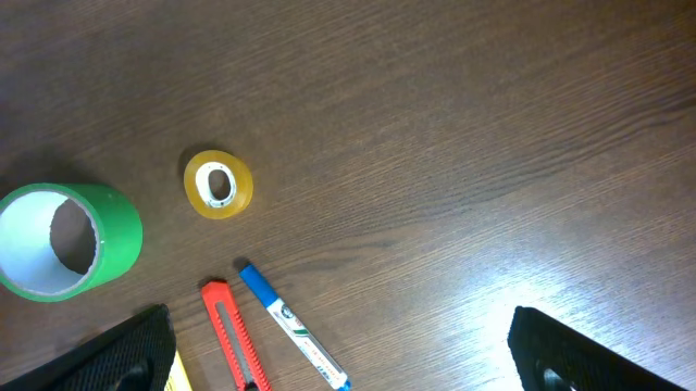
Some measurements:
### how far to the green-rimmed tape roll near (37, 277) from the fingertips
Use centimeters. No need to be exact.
roughly 31 cm

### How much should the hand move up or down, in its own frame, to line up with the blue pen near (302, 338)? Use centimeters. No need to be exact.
The up/down move of the end effector in its own frame that lines it up with the blue pen near (302, 338) is 17 cm down.

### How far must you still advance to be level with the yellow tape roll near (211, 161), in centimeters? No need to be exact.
About 20 cm along the axis.

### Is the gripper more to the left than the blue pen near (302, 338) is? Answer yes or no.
no

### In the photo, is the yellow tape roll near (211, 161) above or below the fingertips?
In the photo, the yellow tape roll near (211, 161) is above the fingertips.

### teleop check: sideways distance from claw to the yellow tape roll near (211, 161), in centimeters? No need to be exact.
11 cm left, roughly.

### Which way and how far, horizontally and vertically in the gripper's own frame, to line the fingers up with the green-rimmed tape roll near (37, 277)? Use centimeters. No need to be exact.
The gripper should go 25 cm left and 10 cm down.

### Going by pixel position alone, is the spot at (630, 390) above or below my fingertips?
The spot at (630, 390) appears below the fingertips in the picture.

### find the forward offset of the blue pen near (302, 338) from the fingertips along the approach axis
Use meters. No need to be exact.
0.15 m from the fingertips.

